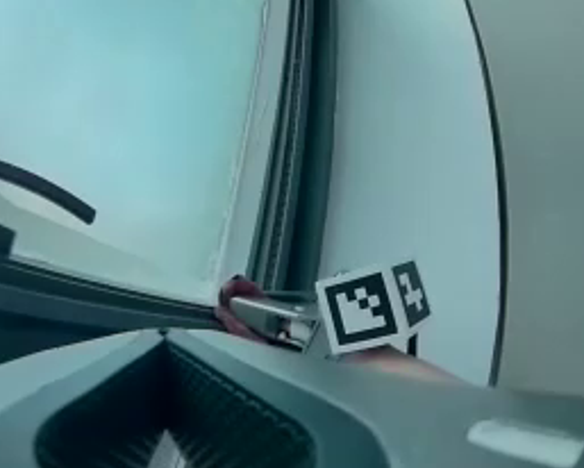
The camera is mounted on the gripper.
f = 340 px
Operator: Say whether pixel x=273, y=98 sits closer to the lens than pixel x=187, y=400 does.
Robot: no
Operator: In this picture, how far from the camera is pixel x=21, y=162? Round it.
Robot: It's about 22cm away.
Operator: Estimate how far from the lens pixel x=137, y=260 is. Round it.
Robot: Roughly 36cm.
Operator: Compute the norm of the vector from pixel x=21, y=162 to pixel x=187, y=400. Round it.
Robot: They're about 25cm apart.
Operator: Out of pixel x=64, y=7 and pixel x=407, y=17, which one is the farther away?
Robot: Pixel x=407, y=17 is more distant.
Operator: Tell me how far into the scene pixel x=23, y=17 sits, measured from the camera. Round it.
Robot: Around 19cm.
